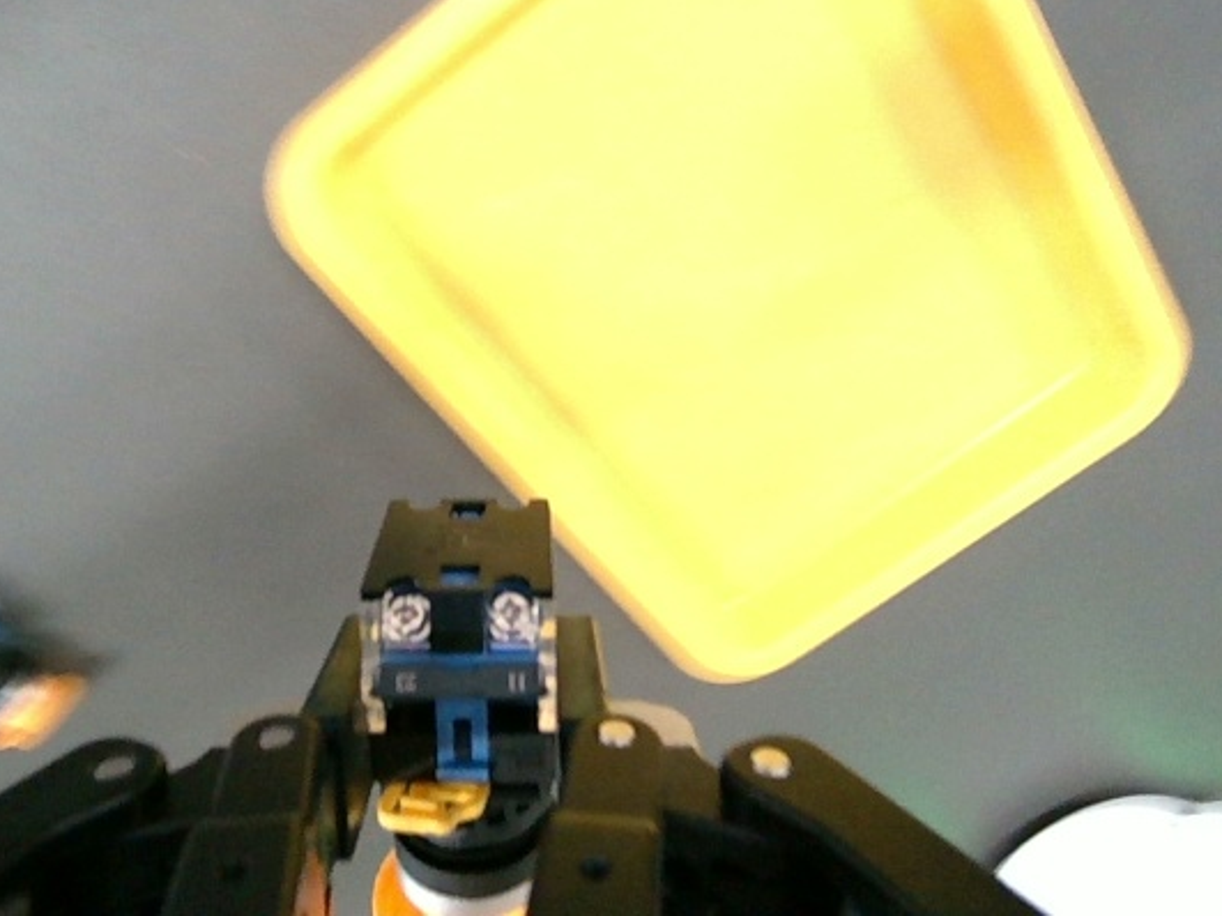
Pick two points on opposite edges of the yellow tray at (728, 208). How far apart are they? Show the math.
Real size ~ 27.3 cm
Edge pixels: (490, 465), (1034, 10)
Size in the image = sqrt((1034 - 490)**2 + (465 - 10)**2) = 709 px
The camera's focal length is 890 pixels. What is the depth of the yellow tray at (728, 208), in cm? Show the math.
Distance = focal length * real size / size in the image = 890 * 27.3 / 709 = 34.3 cm
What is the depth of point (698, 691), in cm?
47.4
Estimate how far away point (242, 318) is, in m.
0.37
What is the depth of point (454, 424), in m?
0.40
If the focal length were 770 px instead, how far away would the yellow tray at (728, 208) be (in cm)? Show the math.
Distance = focal length * real size / size in the image = 770 * 27.3 / 709 = 29.6 cm
